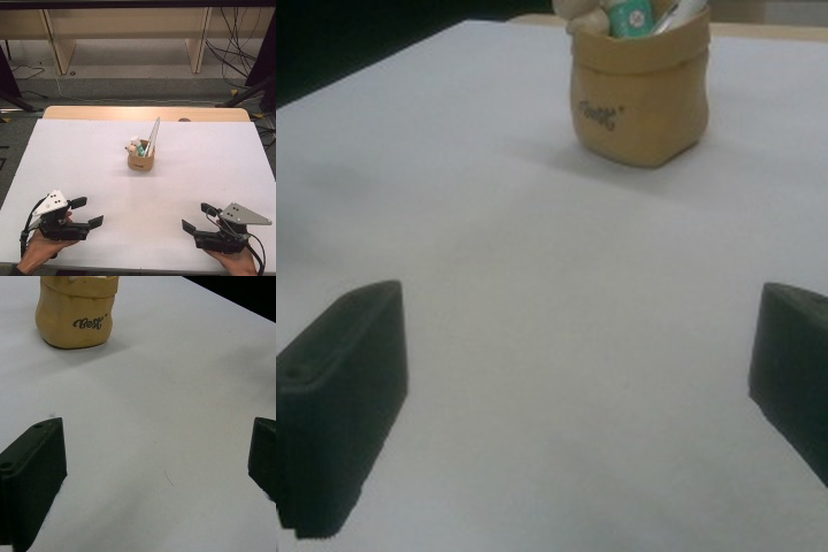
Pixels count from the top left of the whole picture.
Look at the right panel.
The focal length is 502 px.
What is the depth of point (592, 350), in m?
0.21
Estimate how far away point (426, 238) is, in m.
0.29
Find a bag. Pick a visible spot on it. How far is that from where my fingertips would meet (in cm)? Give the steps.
Where the fingertips would meet: at (572, 305), depth: about 11.2 cm
Bag: at (640, 91), depth: about 26.9 cm
Ahead = object depth - fingertip depth = 26.9 - 11.2 = 15.7 cm
Right of the fingertips: about 4.9 cm
Down from the fingertips: about -10.6 cm
Straight-line distance = sqrt(ahead^2 + right^2 + down^2) = sqrt(15.7^2 + 4.9^2 + (-10.6)^2) = 19.6 cm
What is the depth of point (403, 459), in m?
0.18
